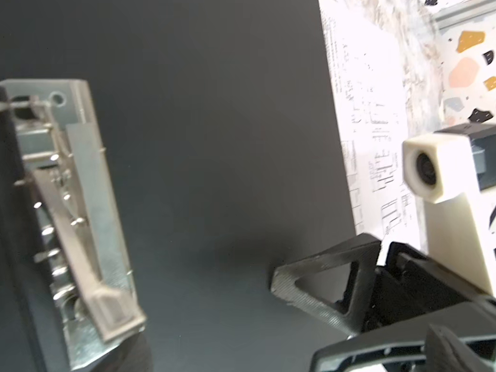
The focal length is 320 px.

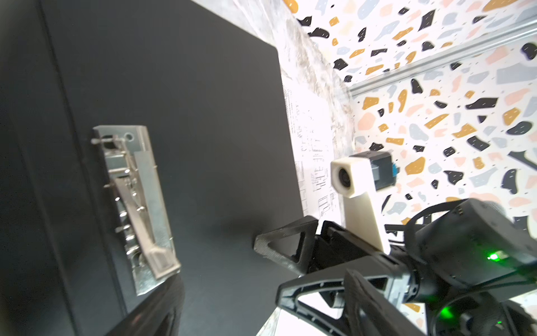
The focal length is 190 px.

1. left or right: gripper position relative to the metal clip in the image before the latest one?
right
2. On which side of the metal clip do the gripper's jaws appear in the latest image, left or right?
right
